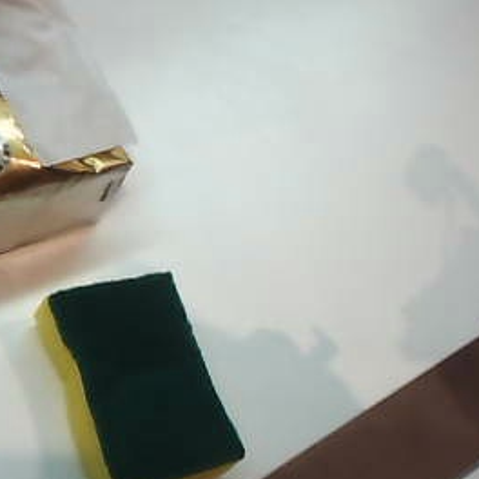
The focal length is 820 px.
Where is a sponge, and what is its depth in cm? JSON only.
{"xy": [156, 434], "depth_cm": 37.7}
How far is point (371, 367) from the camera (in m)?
0.49
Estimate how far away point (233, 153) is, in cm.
51.6
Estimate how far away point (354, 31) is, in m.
0.62
